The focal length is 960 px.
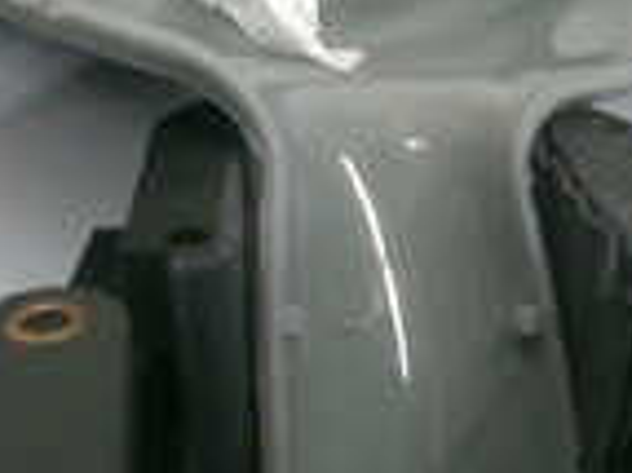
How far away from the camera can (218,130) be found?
102 mm

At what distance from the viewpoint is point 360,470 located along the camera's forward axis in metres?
0.08

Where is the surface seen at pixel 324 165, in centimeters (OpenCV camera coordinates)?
(0.1, -0.7, 9.5)

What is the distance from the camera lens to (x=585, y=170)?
0.09 m

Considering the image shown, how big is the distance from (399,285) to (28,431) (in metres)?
0.04

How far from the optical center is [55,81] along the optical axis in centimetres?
11.7

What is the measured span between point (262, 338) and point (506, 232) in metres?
0.03

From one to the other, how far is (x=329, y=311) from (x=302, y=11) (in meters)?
0.04

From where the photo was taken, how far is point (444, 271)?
0.09 meters

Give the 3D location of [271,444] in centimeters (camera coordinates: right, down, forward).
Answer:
(-0.4, 1.8, 8.0)

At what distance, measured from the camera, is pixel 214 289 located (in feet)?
0.26

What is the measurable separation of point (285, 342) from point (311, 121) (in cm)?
2.4

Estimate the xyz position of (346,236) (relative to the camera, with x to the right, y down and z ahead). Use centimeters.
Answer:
(0.3, 0.0, 9.1)

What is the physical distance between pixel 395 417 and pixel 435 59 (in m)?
0.05

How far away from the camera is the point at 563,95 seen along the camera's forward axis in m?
0.10

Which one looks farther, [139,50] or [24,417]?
[139,50]

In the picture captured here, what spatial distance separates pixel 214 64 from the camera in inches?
3.70

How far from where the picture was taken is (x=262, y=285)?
0.288 feet

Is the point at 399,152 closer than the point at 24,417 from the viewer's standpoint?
No
